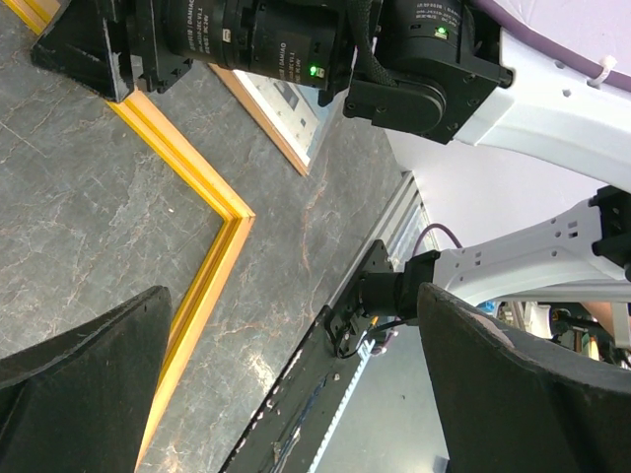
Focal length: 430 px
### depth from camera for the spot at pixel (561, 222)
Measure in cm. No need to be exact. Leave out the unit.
40

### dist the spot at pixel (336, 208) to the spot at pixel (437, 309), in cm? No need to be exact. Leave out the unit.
49

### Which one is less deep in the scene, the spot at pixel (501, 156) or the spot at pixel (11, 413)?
spot at pixel (11, 413)

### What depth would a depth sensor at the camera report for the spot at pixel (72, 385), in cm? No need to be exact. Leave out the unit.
8

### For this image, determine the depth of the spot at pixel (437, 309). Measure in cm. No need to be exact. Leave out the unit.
13

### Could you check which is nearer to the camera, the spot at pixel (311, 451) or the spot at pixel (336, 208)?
spot at pixel (311, 451)

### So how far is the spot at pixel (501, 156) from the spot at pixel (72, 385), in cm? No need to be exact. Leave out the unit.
78

